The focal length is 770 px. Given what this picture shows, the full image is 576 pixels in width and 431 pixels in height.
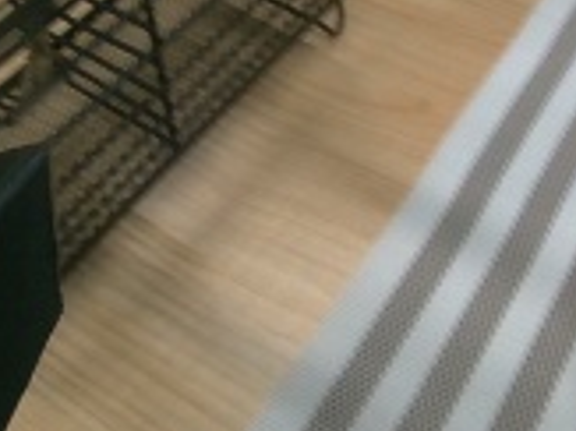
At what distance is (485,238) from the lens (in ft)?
0.892

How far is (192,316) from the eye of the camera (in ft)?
0.847

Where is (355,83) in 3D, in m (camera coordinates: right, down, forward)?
(0.027, -0.055, 0.316)

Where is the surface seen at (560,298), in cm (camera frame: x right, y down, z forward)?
(8.8, 2.7, 25.8)

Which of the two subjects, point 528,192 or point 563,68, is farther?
point 563,68

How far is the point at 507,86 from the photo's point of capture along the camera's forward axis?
1.024 ft

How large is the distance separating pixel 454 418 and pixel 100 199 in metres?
0.146

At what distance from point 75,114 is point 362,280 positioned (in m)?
0.131

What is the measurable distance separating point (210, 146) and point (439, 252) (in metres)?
0.097

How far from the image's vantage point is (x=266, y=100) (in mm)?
313

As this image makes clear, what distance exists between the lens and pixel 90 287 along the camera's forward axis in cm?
26.5

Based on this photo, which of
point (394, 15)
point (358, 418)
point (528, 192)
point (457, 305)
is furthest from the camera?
point (394, 15)

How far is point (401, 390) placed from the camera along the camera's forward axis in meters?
0.242

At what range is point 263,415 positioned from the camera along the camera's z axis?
23.8 cm

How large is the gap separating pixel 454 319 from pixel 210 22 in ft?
0.567

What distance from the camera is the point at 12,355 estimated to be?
0.082 metres

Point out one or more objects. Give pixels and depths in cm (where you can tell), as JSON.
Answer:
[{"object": "basket", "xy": [100, 1]}, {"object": "placemat", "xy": [507, 249], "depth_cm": 26.9}]

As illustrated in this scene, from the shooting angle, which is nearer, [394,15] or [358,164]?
[358,164]
